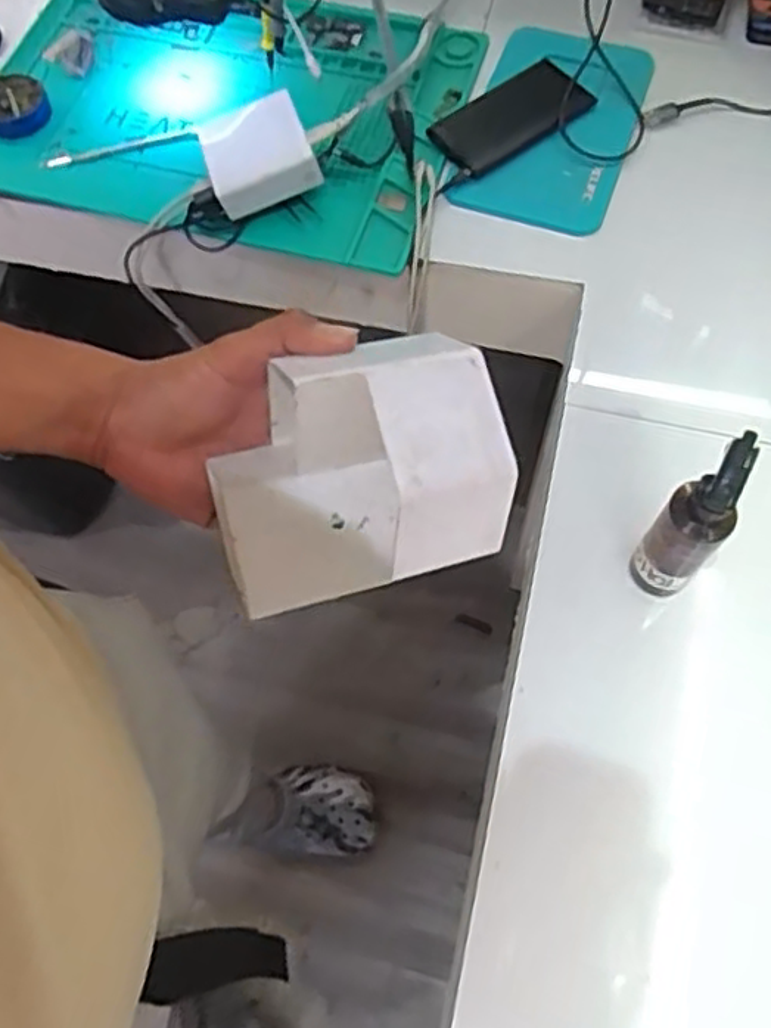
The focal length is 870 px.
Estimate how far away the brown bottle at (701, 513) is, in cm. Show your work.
Edge pixels: (758, 437), (634, 582)
Real size ≈ 11.4 cm
Apparent size = √((758 - 634)² + (582 - 437)²) = 191 px
Depth = focal length · real size / apparent size = 870 · 11.4 / 191 = 51.9 cm
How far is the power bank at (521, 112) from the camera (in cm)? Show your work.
Edge pixels: (444, 159), (575, 78)
Real size ≈ 13.4 cm
Apparent size = √((575 - 444)² + (159 - 78)²) = 154 px
Depth = focal length · real size / apparent size = 870 · 13.4 / 154 = 75.7 cm
